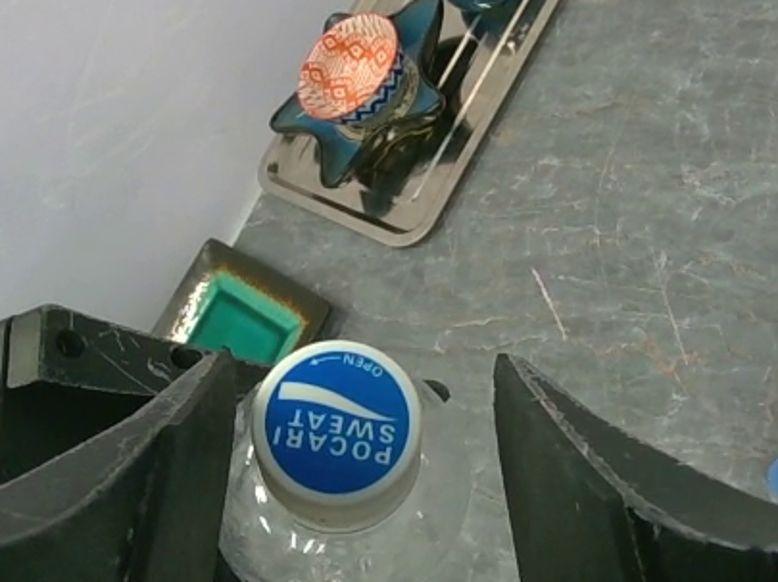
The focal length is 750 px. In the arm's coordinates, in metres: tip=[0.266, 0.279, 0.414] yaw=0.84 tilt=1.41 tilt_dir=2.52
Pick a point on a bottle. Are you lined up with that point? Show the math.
Bottle: pixel (350, 475)
Spot straight below the gripper: (365, 371)
Error right in the image ~ 0.005 m
Error up in the image ~ -0.024 m
Image right, in the arm's axes = (cos(yaw), sin(yaw)) = (cos(0.84), sin(0.84)) = (0.667, 0.745)
Image up, in the arm's axes = (-sin(yaw), cos(yaw)) = (-0.745, 0.667)
Move = error right * image right + error up * image up = 0.005 * (0.667, 0.745) + (-0.024) * (-0.745, 0.667) = (0.021, -0.012) m
Goal = tip + move = (0.266, 0.279) + (0.021, -0.012) = (0.287, 0.267) m
Length of the move = sqrt(0.021**2 + (-0.012)**2) = 0.024 m
Lined up (within 0.02 m)? 0.024 >= 0.02, so no
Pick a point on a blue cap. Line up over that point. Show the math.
Blue cap: pixel (337, 408)
Spot straight below the gripper: (365, 371)
Error right in the image ~ 0.004 m
Error up in the image ~ -0.012 m
Image right, in the arm's axes = (cos(yaw), sin(yaw)) = (cos(0.84), sin(0.84)) = (0.667, 0.745)
Image up, in the arm's axes = (-sin(yaw), cos(yaw)) = (-0.745, 0.667)
Move = error right * image right + error up * image up = 0.004 * (0.667, 0.745) + (-0.012) * (-0.745, 0.667) = (0.012, -0.005) m
Goal = tip + move = (0.266, 0.279) + (0.012, -0.005) = (0.278, 0.274) m
Length of the move = sqrt(0.012**2 + (-0.005)**2) = 0.013 m
Lined up already (within 0.02 m)? 0.013 < 0.02, so yes
